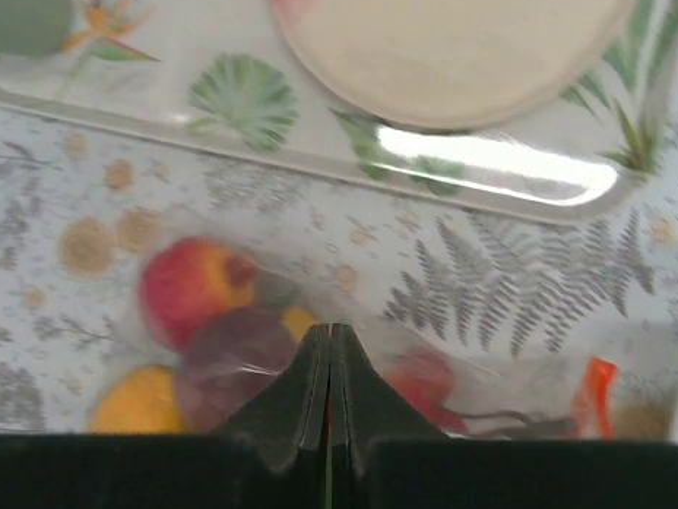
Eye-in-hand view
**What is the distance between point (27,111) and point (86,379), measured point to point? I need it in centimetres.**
18.7 cm

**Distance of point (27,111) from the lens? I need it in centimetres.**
38.8 cm

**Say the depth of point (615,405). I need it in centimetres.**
33.0 cm

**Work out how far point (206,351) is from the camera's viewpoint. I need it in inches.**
10.1 in

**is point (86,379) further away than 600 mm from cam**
nope

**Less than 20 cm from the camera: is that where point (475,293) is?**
nope

